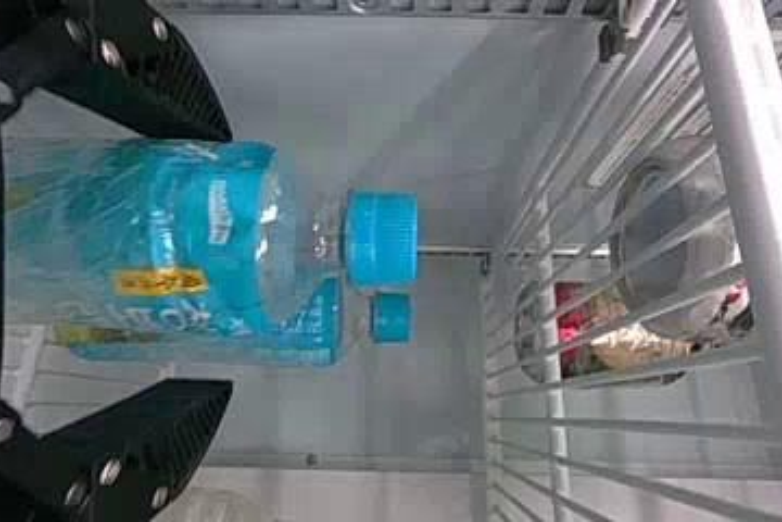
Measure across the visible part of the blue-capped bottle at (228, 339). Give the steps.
Actual size: about 18.7 cm
Opposite edges: (113, 360), (409, 308)
Size in pixels = sqrt((409 - 113)^2 + (360 - 308)^2) = 301 px
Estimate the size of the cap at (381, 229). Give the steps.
Actual size: about 3.0 cm
Opposite edges: (381, 192), (381, 283)
Size in pixels = 283 - 192 = 91 px
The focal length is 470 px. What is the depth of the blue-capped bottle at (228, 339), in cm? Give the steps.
Depth = focal length * actual size / size in pixels = 470 * 18.7 / 301 = 29.2 cm
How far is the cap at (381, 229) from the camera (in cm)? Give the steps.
Depth = focal length * actual size / size in pixels = 470 * 3.0 / 91 = 15.5 cm
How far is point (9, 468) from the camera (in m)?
0.09
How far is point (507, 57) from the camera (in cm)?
19.7
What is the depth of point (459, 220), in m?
0.37
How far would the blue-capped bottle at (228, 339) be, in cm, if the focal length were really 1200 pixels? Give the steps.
Depth = focal length * actual size / size in pixels = 1200 * 18.7 / 301 = 74.6 cm
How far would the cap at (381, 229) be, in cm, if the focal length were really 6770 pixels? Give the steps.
Depth = focal length * actual size / size in pixels = 6770 * 3.0 / 91 = 223.2 cm
